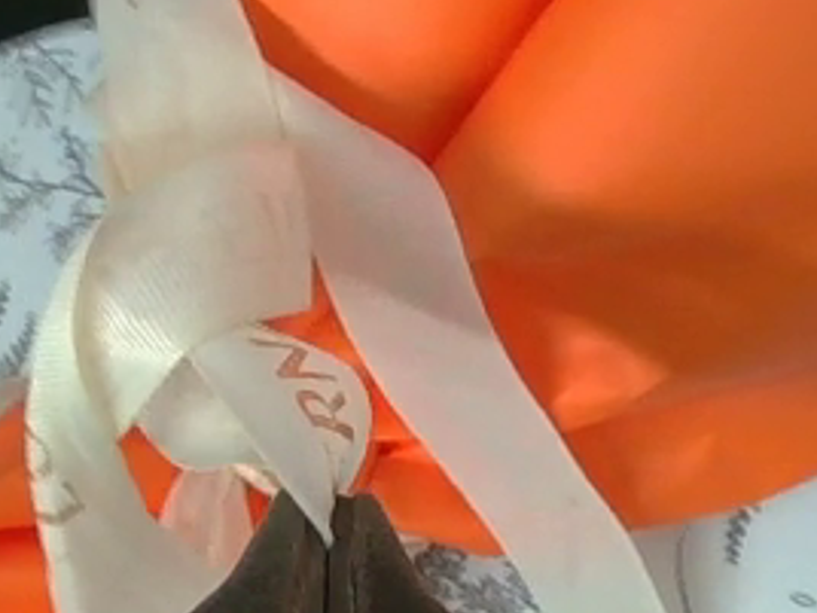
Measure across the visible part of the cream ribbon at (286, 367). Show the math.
Real span ≈ 7.2 cm
Edge pixels: (38, 506), (469, 265)
Span in pixels = √((469 − 38)² + (506 − 265)²) = 494 px
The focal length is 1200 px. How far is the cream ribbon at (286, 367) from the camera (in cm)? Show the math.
Distance = focal length × real span ÷ span in pixels = 1200 × 7.2 ÷ 494 = 17.5 cm
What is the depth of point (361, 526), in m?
0.126
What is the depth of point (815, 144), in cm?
16.8
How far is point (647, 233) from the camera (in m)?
0.180
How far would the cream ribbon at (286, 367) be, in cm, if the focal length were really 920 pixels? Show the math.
Distance = focal length × real span ÷ span in pixels = 920 × 7.2 ÷ 494 = 13.4 cm
